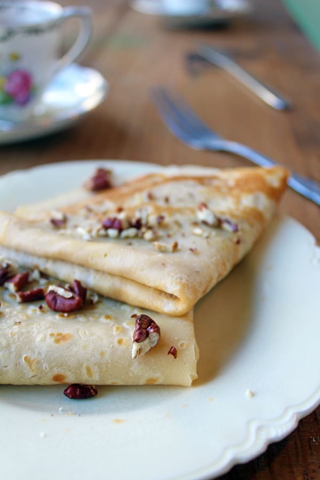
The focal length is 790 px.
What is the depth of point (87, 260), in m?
0.32
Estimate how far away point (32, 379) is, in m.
0.30
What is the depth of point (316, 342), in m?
0.30
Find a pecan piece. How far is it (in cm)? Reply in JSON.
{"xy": [144, 335], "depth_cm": 29.6}
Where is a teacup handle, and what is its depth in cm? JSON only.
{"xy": [81, 34], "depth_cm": 48.2}
